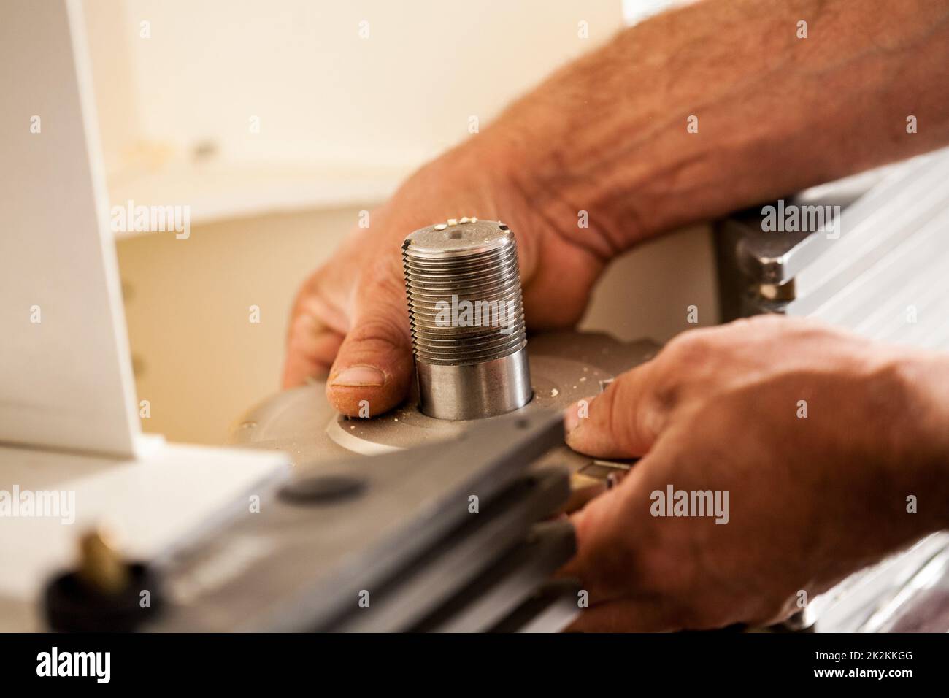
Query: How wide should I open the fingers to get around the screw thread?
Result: 3 centimetres
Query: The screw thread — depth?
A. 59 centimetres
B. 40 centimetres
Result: B
